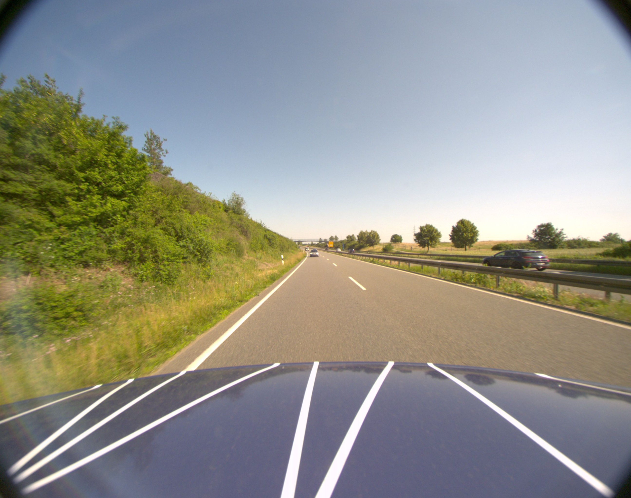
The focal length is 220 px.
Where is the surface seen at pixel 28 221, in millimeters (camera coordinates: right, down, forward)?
(-6635, -681, 5108)

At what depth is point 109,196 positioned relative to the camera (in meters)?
7.57

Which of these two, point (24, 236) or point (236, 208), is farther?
point (236, 208)

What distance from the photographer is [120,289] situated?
654 cm

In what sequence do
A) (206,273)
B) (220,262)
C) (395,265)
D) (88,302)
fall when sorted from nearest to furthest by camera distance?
(88,302)
(206,273)
(220,262)
(395,265)

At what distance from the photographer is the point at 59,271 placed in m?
5.68

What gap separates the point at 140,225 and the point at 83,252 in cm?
187

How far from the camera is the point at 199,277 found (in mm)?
9442

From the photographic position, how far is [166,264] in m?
9.60

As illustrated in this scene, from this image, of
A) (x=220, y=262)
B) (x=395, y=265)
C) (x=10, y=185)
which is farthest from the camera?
(x=395, y=265)

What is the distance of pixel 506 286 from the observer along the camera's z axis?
849 cm

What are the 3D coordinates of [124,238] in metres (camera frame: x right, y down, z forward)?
(-6.91, -0.47, 7.95)

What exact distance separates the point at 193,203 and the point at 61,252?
7881 millimetres

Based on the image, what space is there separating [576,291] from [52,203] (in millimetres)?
13677

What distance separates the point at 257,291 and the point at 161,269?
13.5 ft

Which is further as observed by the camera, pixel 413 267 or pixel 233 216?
pixel 233 216

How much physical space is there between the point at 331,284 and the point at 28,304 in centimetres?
902

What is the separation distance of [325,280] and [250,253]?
1296cm

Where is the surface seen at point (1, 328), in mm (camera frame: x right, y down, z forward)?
(-5485, 1336, 3853)

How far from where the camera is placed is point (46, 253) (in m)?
5.30

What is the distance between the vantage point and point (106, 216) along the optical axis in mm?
7025

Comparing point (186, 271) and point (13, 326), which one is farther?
point (186, 271)

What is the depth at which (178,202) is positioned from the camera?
40.3 feet
